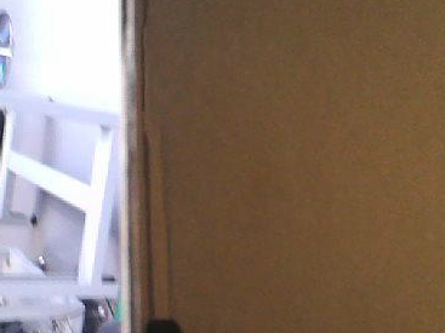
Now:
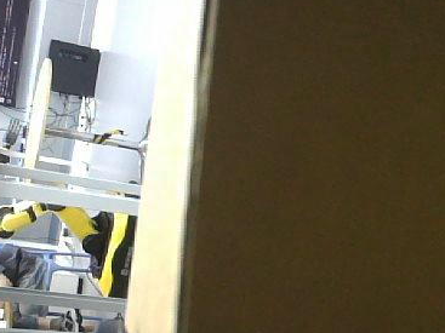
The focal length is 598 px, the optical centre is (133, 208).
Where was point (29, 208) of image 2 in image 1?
out of view
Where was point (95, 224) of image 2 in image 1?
out of view
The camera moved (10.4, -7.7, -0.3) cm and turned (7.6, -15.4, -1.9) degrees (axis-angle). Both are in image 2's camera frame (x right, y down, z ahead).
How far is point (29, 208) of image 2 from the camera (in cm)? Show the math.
Same point in image 1: out of view, so can't triangulate
Depth: about 345.9 cm
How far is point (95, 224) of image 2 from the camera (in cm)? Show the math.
Same point in image 1: out of view, so can't triangulate
Depth: about 377.8 cm
